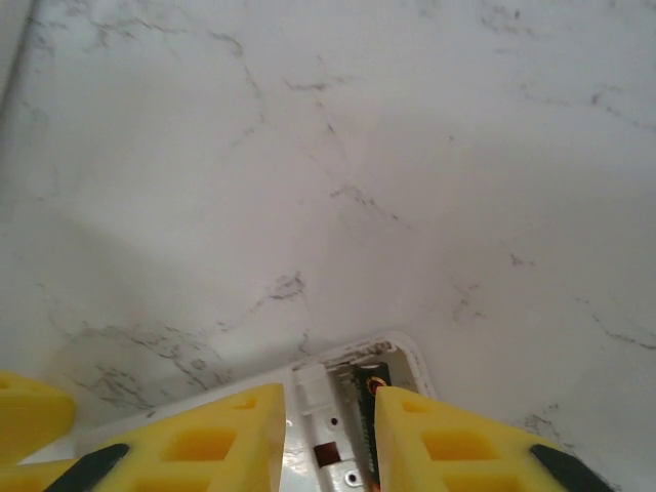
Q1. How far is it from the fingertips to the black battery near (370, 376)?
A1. Around 2.4 centimetres.

